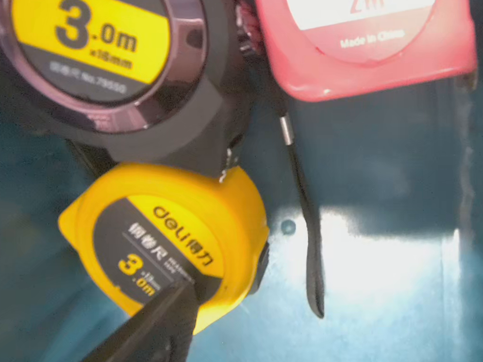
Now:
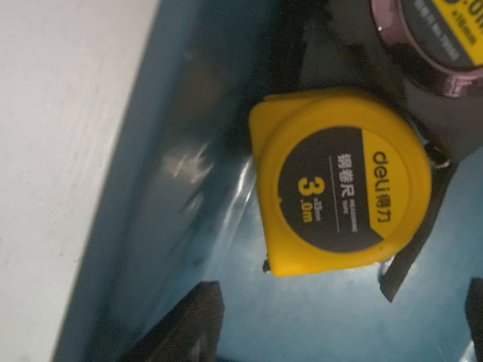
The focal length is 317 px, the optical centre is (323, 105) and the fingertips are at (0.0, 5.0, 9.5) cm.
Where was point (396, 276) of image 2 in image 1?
[312, 291]
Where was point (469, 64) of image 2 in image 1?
[143, 86]
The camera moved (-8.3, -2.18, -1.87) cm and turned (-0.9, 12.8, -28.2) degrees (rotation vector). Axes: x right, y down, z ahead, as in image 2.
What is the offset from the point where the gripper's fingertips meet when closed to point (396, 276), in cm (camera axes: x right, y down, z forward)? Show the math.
Same point in image 1: (312, 291)
Lens distortion: small
Corrected for the turn = (312, 291) rotated by (0.9, -12.8, 28.2) degrees = (150, 250)
Shift in x = 150 - 396 = -246 px
Pixels from centre = 150 - 323 = -173 px
Depth = (focal length · move right - pixels from centre · move ahead) / shift = (317 · (-8.3) - (-173) · (-1.87)) / (-246) = (-2631.1 - 323.51) / (-246) = -2954.61 / (-246) = 12.0 cm
Right of the camera ≈ 2.7 cm
Down from the camera ≈ 6.0 cm
Offset = (right, down, depth) - fingertips = (2.7, 6.0, 12.0) - (0.0, 5.0, 9.5) = (2.7, 1.0, 2.5) cm
Between the fingers? no
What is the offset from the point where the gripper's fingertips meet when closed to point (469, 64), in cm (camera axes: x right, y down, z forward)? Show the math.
Same point in image 1: (143, 86)
Lens distortion: small
Corrected for the turn = (143, 86) rotated by (0.9, -12.8, 28.2) degrees = (75, -38)
Shift in x = 75 - 469 = -394 px
Pixels from centre = 75 - 323 = -248 px
Depth = (focal length · move right - pixels from centre · move ahead) / shift = (317 · (-8.3) - (-248) · (-1.87)) / (-394) = (-2631.1 - 463.76) / (-394) = -3094.86 / (-394) = 7.9 cm
Right of the camera = (x - centre x) · depth / focal length = (469 - 323) · 7.9 / 317 = 3.6 cm
Down from the camera = (y - centre y) · depth / focal length = (64 - 105) · 7.9 / 317 = -1.0 cm
Offset = (right, down, depth) - fingertips = (3.6, -1.0, 7.9) - (0.0, 5.0, 9.5) = (3.6, -6.0, -1.6) cm
Between the fingers? no
